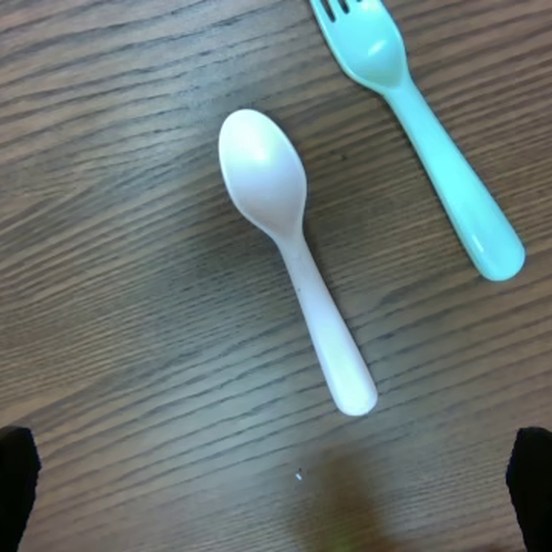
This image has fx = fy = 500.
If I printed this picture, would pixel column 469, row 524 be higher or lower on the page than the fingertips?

Lower.

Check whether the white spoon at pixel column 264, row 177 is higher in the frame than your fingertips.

Yes.

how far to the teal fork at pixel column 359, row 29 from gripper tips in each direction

Right by 3.5 cm; up by 7.7 cm; forward by 14.0 cm.

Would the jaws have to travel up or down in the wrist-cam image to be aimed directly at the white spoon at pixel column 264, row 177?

Up.

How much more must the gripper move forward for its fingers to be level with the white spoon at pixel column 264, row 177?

12.9 cm.

